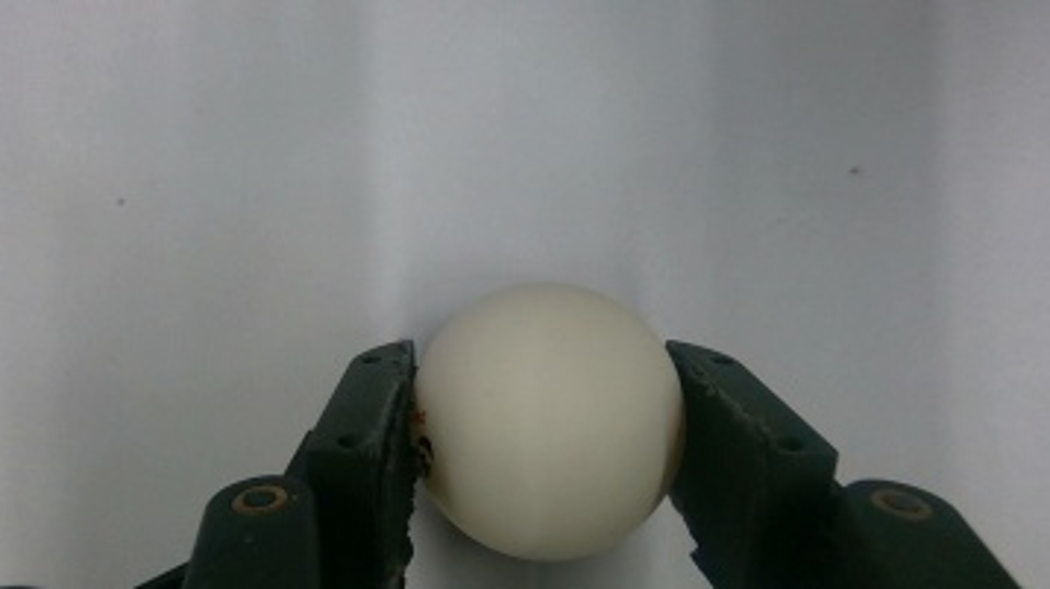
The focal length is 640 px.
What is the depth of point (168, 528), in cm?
11.8
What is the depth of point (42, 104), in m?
0.119
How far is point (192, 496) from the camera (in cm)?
11.9
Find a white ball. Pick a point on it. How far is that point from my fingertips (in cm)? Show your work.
Where the fingertips would meet: at (538, 394), depth ≈ 11.4 cm
White ball: at (546, 379), depth ≈ 7.1 cm
Forward = object depth - fingertip depth = 7.1 - 11.4 = -4.3 cm
Right of the fingertips ≈ -0.3 cm
Down from the fingertips ≈ -0.4 cm
Total distance = sqrt(forward^2 + right^2 + down^2) = sqrt((-4.3)^2 + (-0.3)^2 + (-0.4)^2) = 4.3 cm
